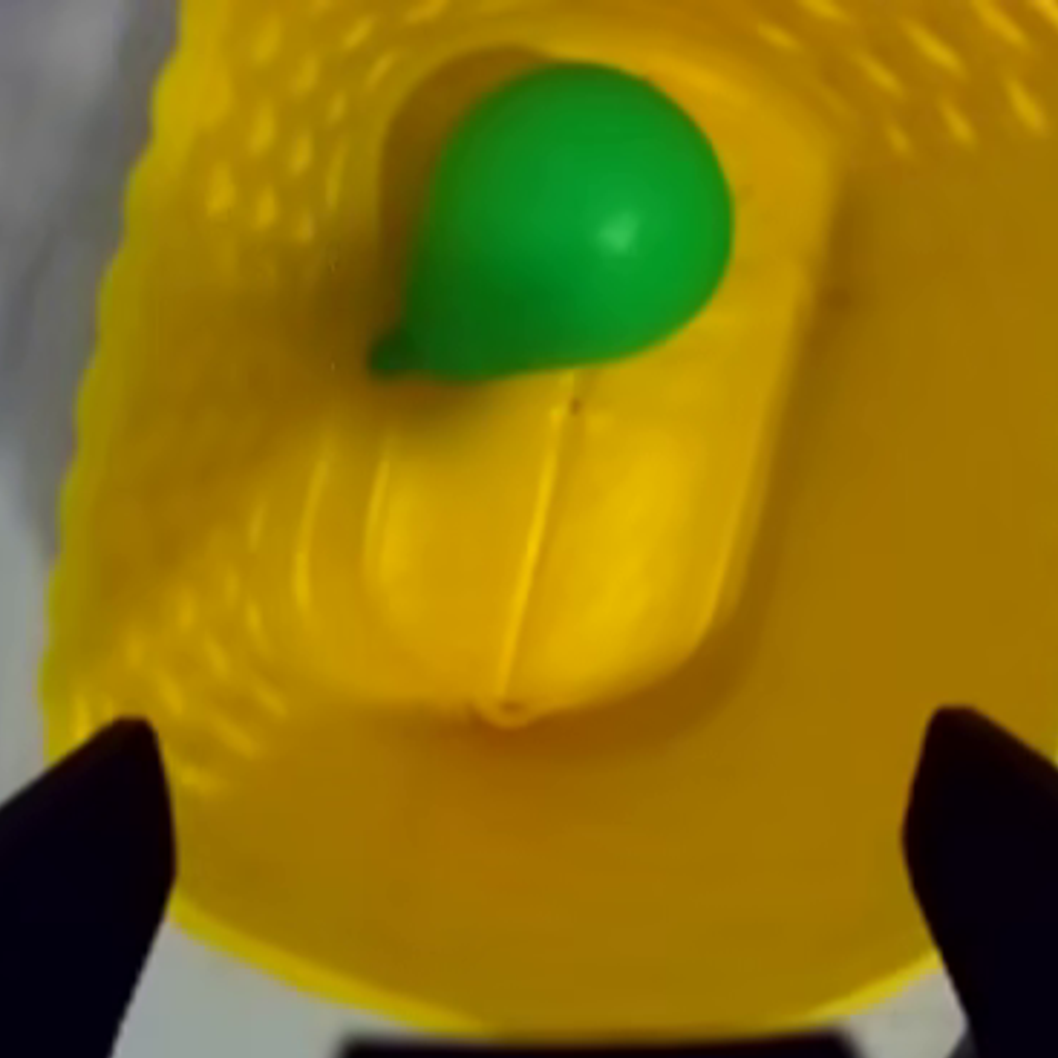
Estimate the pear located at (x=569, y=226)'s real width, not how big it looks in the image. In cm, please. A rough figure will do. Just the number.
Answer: 6
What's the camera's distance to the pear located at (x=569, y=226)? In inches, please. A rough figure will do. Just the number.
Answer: 8
